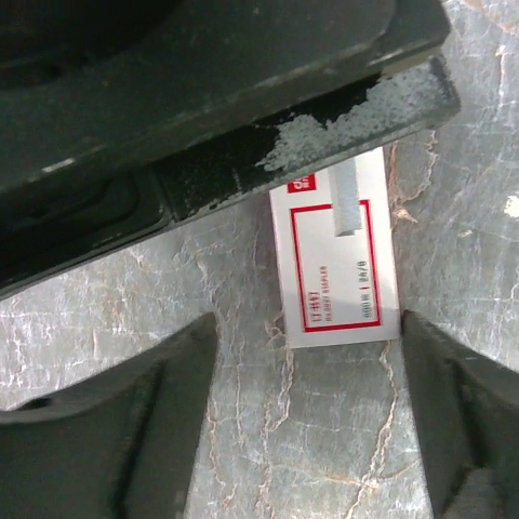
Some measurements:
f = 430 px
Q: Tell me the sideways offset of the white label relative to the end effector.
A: 1.0 cm right.
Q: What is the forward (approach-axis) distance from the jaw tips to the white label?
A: 0.7 cm.
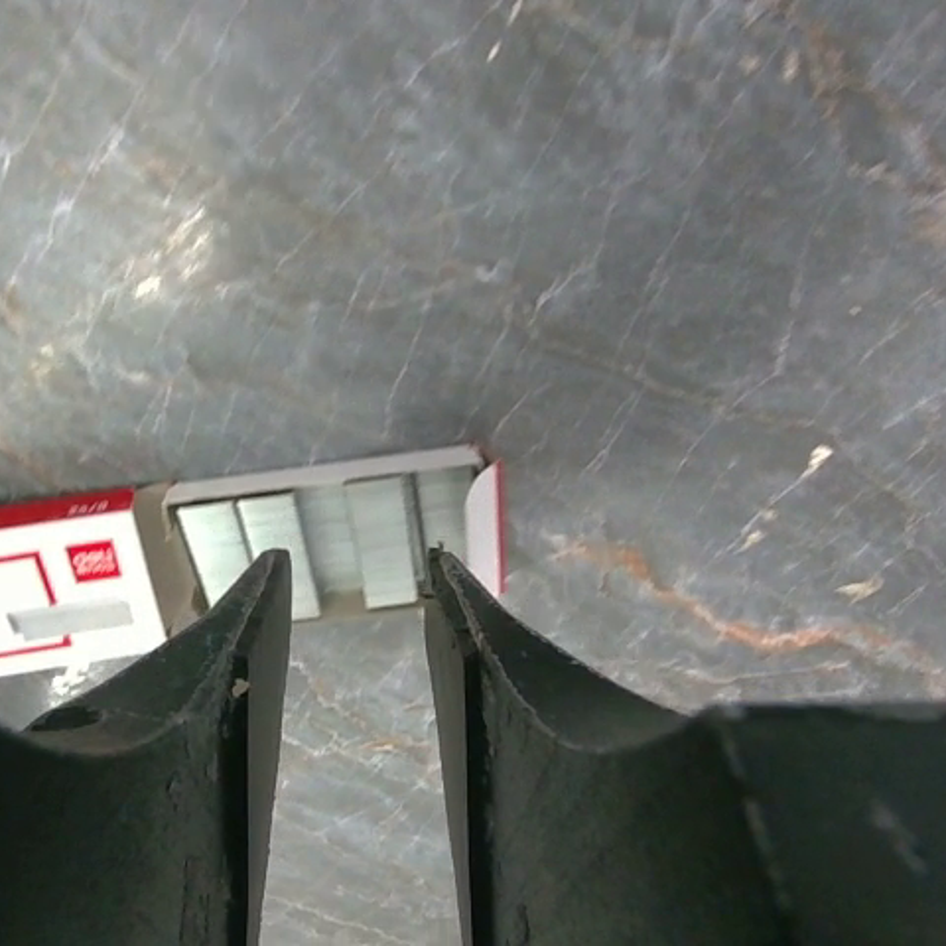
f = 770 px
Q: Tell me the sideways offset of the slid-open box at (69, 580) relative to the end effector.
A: 6.1 cm left.
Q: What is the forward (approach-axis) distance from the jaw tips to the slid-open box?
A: 0.7 cm.
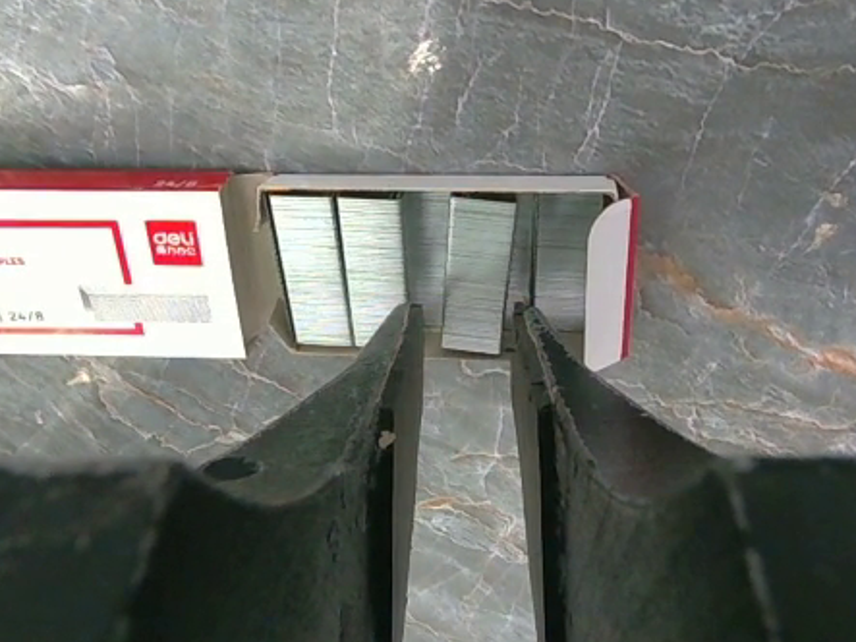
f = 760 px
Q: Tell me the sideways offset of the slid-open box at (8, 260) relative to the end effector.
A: 9.1 cm left.
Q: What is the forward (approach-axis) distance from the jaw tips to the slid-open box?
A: 1.1 cm.
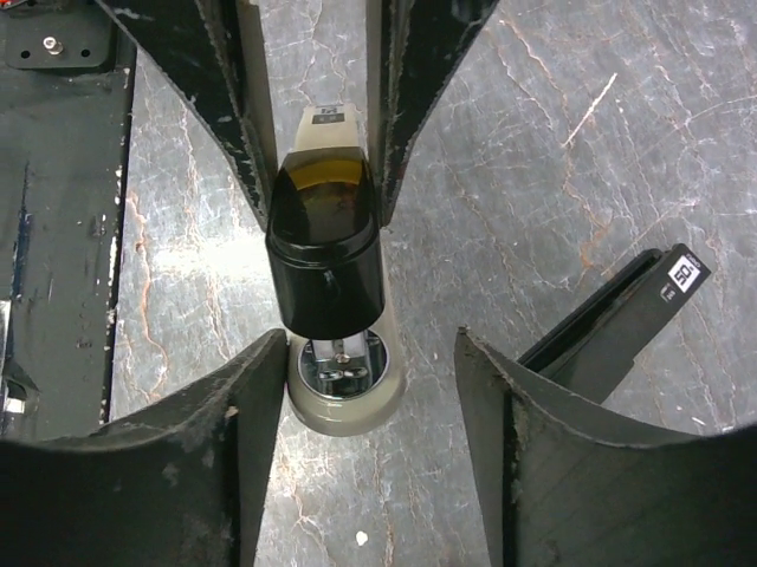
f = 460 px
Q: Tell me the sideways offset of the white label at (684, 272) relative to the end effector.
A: 17.4 cm right.
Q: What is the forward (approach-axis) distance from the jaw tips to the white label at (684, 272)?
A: 8.3 cm.
